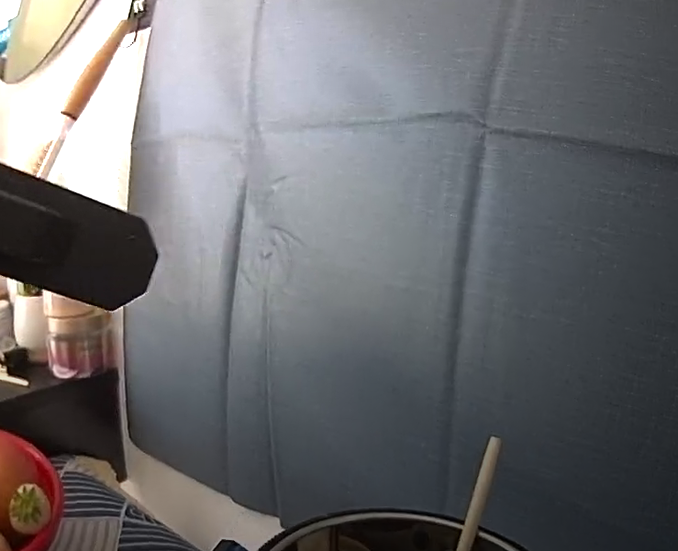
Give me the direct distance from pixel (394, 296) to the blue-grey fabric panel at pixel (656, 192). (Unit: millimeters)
164 millimetres
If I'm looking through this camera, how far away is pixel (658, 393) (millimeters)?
The depth is 245 millimetres.
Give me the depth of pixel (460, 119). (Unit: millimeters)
It's roughly 312 millimetres from the lens.
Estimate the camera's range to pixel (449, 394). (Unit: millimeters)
Its depth is about 322 millimetres.
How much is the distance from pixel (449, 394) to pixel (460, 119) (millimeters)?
I get 161 millimetres.
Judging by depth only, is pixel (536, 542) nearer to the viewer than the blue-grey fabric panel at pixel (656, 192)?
No
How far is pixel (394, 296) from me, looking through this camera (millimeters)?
It's about 342 millimetres away.
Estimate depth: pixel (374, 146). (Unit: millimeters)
Close to 349 millimetres.
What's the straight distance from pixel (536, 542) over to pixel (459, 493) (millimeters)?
Estimated: 57 millimetres.
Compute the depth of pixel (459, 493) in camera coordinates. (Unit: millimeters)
I'd say 322 millimetres.
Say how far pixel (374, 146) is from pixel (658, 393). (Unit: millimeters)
About 221 millimetres.
